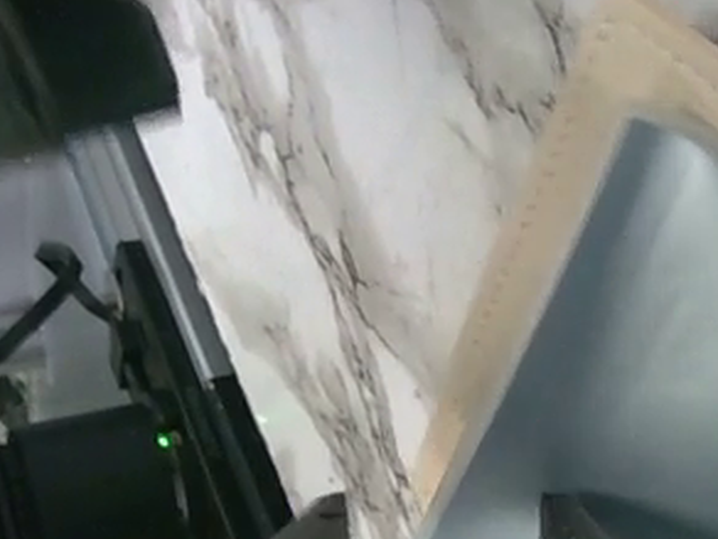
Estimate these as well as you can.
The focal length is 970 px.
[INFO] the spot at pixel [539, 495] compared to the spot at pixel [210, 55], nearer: The spot at pixel [539, 495]
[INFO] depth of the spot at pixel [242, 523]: 34.7 cm
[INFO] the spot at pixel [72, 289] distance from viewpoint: 42.5 cm
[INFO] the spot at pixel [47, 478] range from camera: 35.2 cm
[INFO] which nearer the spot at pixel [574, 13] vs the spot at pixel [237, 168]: The spot at pixel [574, 13]
